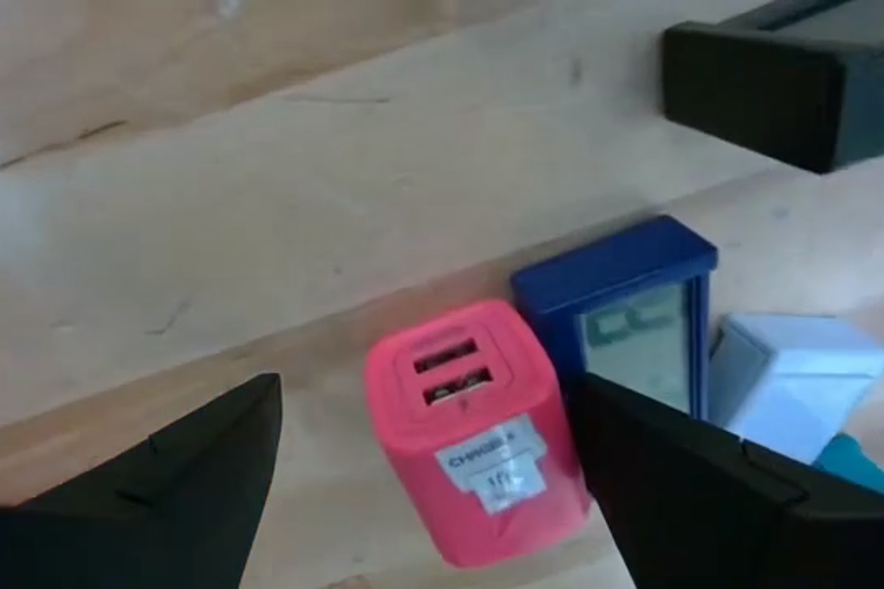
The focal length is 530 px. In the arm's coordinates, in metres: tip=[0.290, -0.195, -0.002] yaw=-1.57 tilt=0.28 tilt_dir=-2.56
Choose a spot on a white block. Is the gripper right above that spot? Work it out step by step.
White block: at (793, 377)
Going straight down, the gripper lands at: (430, 391)
Gap right in the picture ≈ 0.078 m
Gap up in the picture ≈ 0.000 m
Picture right, in the arm's axes = (cos(yaw), sin(yaw)) = (cos(-1.57), sin(-1.57)) = (0.001, -1.000)
Picture up, in the arm's axes = (-sin(yaw), cos(yaw)) = (1.000, 0.001)
Move = gap right × picture right + gap up × picture up = 0.078 × (0.001, -1.000) + 0.000 × (1.000, 0.001) = (0.000, -0.078) m
Goal = tip + move = (0.290, -0.195) + (0.000, -0.078) = (0.290, -0.273) m
Distance to move = √(0.000² + (-0.078)²) = 0.078 m
Lined up (within 0.02 m)? 0.078 ≥ 0.02, so no
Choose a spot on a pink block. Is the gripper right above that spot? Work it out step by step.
Pink block: at (475, 434)
Going straight down, the gripper lands at: (430, 391)
Gap right in the picture ≈ 0.001 m
Gap up in the picture ≈ 0.013 m, ignoring height (the point only appears below the landing spot because of the viewpoint)
Picture right, in the arm's axes = (cos(yaw), sin(yaw)) = (cos(-1.57), sin(-1.57)) = (0.001, -1.000)
Picture up, in the arm's axes = (-sin(yaw), cos(yaw)) = (1.000, 0.001)
Move = gap right × picture right + gap up × picture up = 0.001 × (0.001, -1.000) + 0.013 × (1.000, 0.001) = (0.013, -0.001) m
Goal = tip + move = (0.290, -0.195) + (0.013, -0.001) = (0.303, -0.196) m
Distance to move = √(0.013² + (-0.001)²) = 0.013 m
Lined up (within 0.02 m)? 0.013 < 0.02, so yes
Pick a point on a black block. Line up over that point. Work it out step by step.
Black block: at (786, 82)
Going straight down, the gripper lands at: (430, 391)
Gap right in the picture ≈ 0.039 m
Gap up in the picture ≈ 0.062 m
Picture right, in the arm's axes = (cos(yaw), sin(yaw)) = (cos(-1.57), sin(-1.57)) = (0.001, -1.000)
Picture up, in the arm's axes = (-sin(yaw), cos(yaw)) = (1.000, 0.001)
Move = gap right × picture right + gap up × picture up = 0.039 × (0.001, -1.000) + 0.062 × (1.000, 0.001) = (0.062, -0.039) m
Goal = tip + move = (0.290, -0.195) + (0.062, -0.039) = (0.352, -0.234) m
Distance to move = √(0.062² + (-0.039)²) = 0.073 m
Lined up to begin with (within 0.02 m)? 0.073 ≥ 0.02, so no
